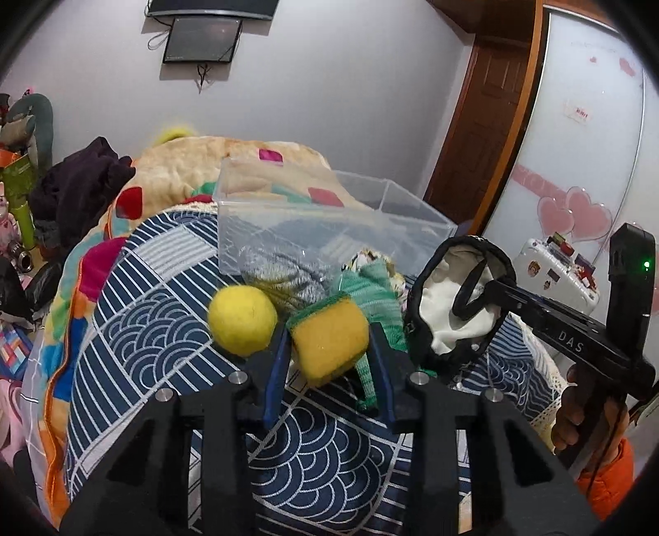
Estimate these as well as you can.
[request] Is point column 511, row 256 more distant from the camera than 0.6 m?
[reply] Yes.
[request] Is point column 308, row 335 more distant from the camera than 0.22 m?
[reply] No.
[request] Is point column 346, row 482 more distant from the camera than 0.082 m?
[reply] Yes.
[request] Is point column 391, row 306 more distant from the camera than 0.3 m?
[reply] No.
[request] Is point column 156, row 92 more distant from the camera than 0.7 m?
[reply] Yes.
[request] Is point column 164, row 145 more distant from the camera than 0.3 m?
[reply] Yes.
